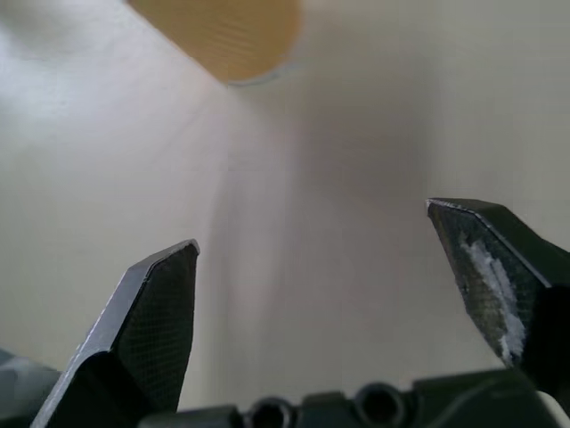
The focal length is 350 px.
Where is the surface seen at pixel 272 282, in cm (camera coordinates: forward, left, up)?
(12.1, 0.3, -2.4)

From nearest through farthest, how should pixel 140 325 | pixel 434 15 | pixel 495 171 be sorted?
pixel 140 325 → pixel 495 171 → pixel 434 15

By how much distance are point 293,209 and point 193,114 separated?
65 millimetres

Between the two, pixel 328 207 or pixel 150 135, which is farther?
pixel 150 135

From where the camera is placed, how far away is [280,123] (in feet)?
0.460

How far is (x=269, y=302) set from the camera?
0.391 ft

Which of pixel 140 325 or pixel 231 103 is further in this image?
pixel 231 103

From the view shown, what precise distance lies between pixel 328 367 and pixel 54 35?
0.225 meters

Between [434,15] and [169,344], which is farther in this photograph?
[434,15]

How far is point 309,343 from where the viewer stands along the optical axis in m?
0.110

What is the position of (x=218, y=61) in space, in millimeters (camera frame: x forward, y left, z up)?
(150, 27, 65)

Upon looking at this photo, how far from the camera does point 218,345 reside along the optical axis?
0.118 meters

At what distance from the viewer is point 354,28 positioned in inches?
5.61

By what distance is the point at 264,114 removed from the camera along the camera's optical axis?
14.3 cm

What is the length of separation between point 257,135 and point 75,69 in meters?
0.116

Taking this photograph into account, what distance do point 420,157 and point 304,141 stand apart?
43mm

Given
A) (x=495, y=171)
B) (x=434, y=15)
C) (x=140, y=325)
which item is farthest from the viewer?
(x=434, y=15)

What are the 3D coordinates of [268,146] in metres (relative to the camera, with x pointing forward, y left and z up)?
(0.139, 0.005, 0.026)

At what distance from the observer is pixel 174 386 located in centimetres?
7.6

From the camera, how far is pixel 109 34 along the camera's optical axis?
0.184 m

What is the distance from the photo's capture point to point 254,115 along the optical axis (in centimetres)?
14.5

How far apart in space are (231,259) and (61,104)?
128 millimetres

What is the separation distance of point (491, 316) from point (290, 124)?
9.6 centimetres
